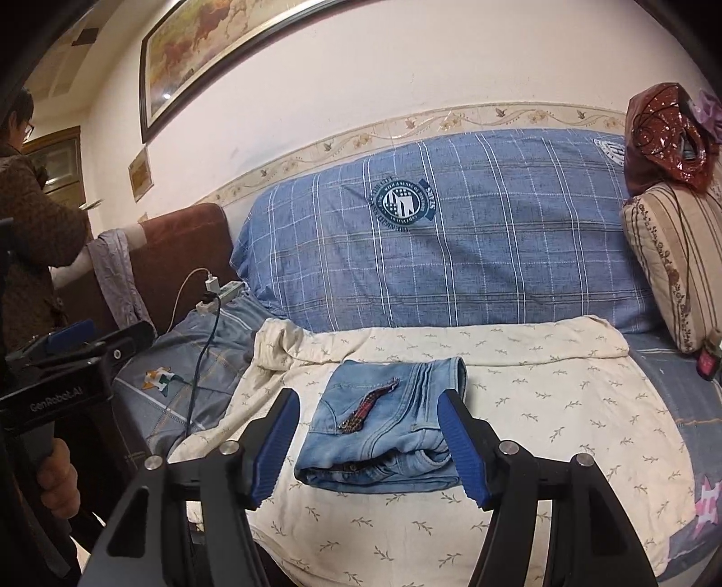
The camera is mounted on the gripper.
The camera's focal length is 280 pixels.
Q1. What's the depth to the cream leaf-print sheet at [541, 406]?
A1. The camera is 33.1 centimetres from the cream leaf-print sheet at [541, 406].

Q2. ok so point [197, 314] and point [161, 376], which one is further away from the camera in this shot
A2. It's point [197, 314].

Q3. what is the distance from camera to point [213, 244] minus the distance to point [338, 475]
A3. Point [213, 244] is farther by 72.5 centimetres.

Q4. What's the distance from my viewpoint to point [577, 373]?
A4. The camera is 34.2 centimetres from point [577, 373].

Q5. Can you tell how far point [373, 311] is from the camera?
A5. Around 65.9 centimetres.

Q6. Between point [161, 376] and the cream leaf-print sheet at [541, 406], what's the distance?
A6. I'd say 71.4 centimetres.

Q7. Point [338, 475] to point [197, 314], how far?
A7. It's about 63.8 centimetres.

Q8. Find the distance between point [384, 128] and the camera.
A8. Looks like 76.1 centimetres.

